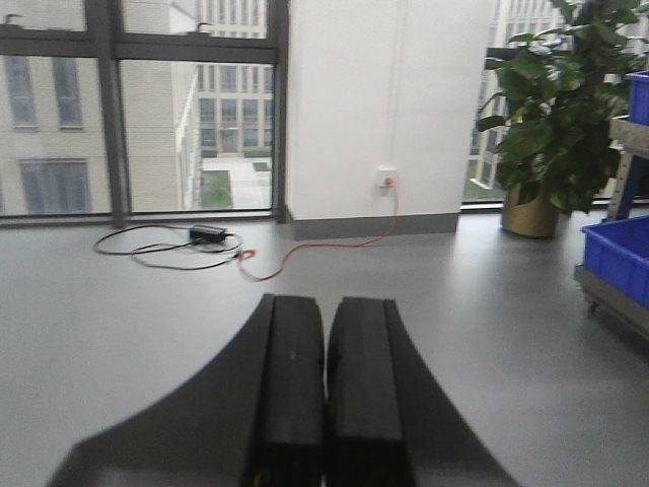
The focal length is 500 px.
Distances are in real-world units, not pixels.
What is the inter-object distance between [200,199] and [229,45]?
2.505ft

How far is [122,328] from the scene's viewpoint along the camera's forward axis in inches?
67.18

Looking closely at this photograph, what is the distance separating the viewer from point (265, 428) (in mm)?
81

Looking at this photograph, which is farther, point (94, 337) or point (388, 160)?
point (388, 160)

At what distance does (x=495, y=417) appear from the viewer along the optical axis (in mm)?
1411

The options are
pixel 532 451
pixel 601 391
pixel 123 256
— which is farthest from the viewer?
pixel 123 256

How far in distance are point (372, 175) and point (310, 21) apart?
75.0 centimetres

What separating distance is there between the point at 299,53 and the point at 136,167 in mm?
958

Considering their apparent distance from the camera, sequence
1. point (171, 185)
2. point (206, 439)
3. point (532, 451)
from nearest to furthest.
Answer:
1. point (206, 439)
2. point (532, 451)
3. point (171, 185)

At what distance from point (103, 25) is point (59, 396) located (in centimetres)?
154.4

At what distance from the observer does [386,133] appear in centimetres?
238.3

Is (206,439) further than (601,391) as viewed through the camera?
No

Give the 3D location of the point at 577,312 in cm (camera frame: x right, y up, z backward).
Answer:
(101.6, -35.2, -194.7)

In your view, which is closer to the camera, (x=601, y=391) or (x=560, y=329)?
(x=601, y=391)

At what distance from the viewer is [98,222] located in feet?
8.039

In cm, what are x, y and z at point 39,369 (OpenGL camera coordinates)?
(-81.1, -43.9, -149.9)

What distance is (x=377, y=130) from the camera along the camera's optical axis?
7.773ft

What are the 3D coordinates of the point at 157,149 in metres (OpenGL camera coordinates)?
(-0.751, 0.347, -2.434)

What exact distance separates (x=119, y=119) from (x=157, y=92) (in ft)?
0.701

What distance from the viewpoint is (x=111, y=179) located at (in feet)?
7.695

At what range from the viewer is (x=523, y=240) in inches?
101.24

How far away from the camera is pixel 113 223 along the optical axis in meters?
2.430

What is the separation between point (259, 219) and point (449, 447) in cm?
256.7
